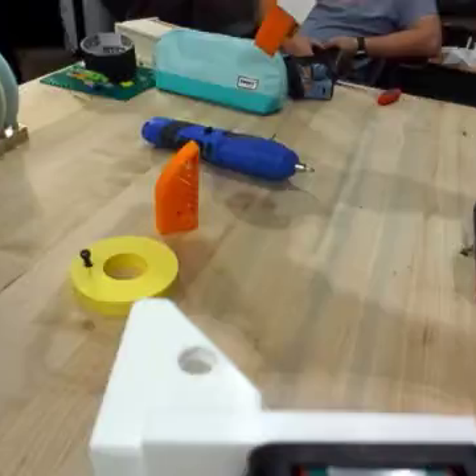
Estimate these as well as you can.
How long would the teal pouch be if I held it up to a ruler? A rough figure will do.
Answer: I'd put the teal pouch at 23 cm.
Measure the width of the teal pouch from the image. A rough figure will do.
Answer: 10 cm wide.
I'm trying to tell which is farther from the camera, the teal pouch or the small black screw.
Answer: That's the teal pouch.
From the teal pouch seen at (222, 69), how far is the small black screw seen at (85, 257)? A rough figure will do.
Answer: roughly 47 cm
